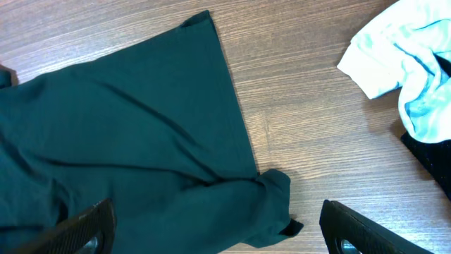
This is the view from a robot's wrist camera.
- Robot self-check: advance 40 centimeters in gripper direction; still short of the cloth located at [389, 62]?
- No.
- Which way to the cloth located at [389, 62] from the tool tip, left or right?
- Right.
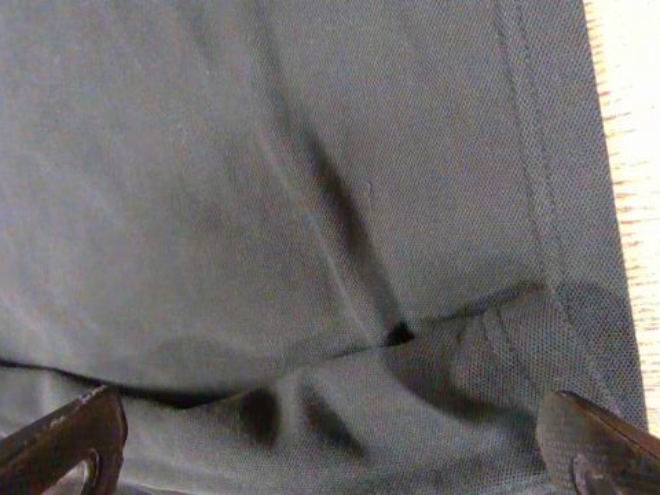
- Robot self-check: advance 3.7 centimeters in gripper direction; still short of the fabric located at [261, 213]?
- Yes.
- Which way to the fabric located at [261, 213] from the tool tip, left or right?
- Left.
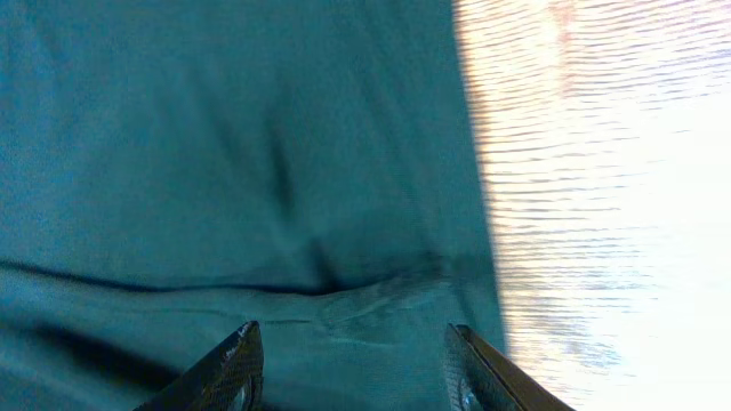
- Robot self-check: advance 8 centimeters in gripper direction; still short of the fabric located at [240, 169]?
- Yes.
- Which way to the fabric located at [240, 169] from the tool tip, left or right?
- Left.
